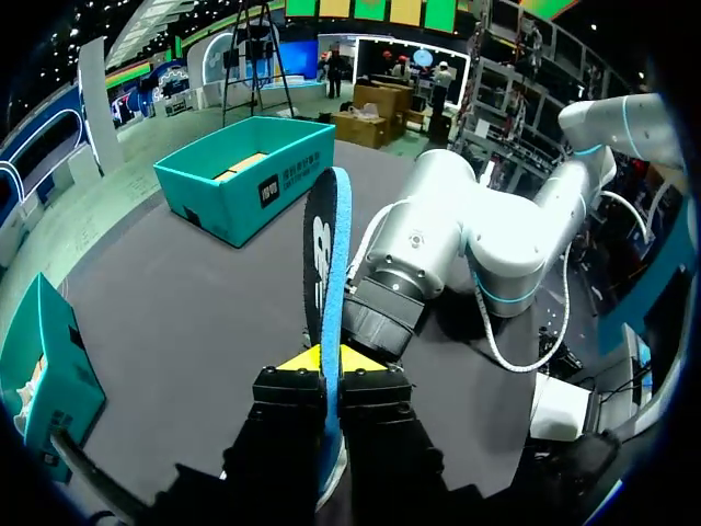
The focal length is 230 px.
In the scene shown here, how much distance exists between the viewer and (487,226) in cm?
20.9

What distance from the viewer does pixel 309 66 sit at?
4766 mm

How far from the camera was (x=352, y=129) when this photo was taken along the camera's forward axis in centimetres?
241.3

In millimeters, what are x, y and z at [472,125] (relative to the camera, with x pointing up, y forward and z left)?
(1237, 1587, -1187)

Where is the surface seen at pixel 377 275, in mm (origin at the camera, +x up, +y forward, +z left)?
(-14, 237, -37)

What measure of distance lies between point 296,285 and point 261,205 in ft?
0.58

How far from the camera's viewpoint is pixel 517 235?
7.30 inches

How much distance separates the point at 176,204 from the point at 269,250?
0.28 metres

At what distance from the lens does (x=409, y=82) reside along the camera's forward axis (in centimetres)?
310.0

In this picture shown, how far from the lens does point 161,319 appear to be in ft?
0.98

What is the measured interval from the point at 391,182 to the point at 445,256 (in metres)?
0.46

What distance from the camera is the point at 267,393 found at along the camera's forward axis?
0.07 m

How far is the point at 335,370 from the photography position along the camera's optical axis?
93 mm

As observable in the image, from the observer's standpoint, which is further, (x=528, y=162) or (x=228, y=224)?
(x=528, y=162)

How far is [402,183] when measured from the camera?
0.63 metres

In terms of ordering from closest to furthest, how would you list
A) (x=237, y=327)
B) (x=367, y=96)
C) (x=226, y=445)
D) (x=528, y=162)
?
(x=226, y=445) < (x=237, y=327) < (x=528, y=162) < (x=367, y=96)

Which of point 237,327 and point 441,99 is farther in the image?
point 441,99

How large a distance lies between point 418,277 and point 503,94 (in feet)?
7.01

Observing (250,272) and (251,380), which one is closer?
(251,380)

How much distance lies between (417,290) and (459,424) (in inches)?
8.50

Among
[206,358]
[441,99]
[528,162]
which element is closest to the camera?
[206,358]

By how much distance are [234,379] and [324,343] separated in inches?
9.81

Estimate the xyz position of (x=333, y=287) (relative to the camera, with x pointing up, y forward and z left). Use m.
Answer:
(-0.011, 0.098, 0.003)
